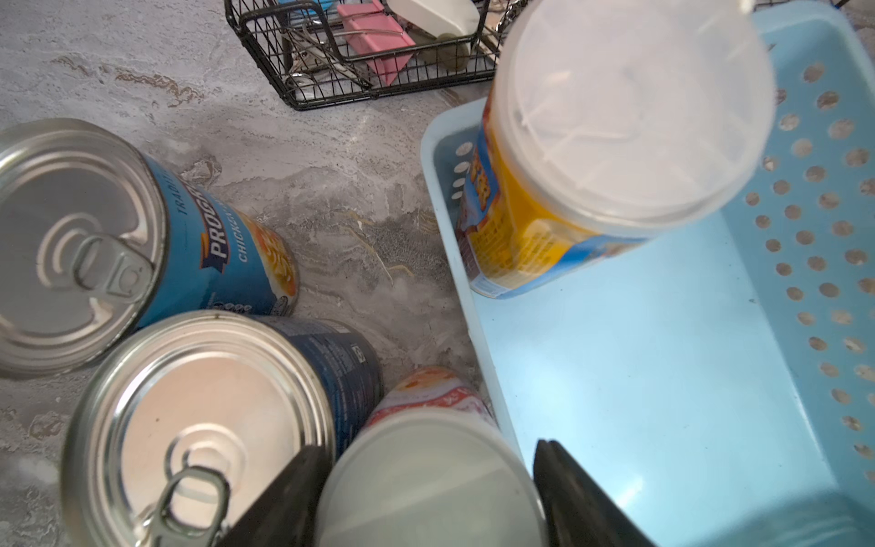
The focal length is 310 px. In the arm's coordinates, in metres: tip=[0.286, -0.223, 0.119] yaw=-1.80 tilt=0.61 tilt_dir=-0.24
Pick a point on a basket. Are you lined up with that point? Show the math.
Basket: at (688, 359)
Where the gripper would land if it went straight down: (429, 453)
Gap right in the picture ~ 0.173 m
Gap up in the picture ~ 0.016 m
Picture right, in the arm's axes = (cos(yaw), sin(yaw)) = (cos(-1.80), sin(-1.80)) = (-0.227, -0.974)
Picture up, in the arm's axes = (-sin(yaw), cos(yaw)) = (0.974, -0.227)
Move = gap right * picture right + gap up * picture up = 0.173 * (-0.227, -0.974) + 0.016 * (0.974, -0.227) = (-0.024, -0.172) m
Goal = tip + move = (0.286, -0.223) + (-0.024, -0.172) = (0.262, -0.395) m
Length of the move = sqrt((-0.024)**2 + (-0.172)**2) = 0.174 m
Lined up (within 0.02 m)? 0.174 >= 0.02, so no
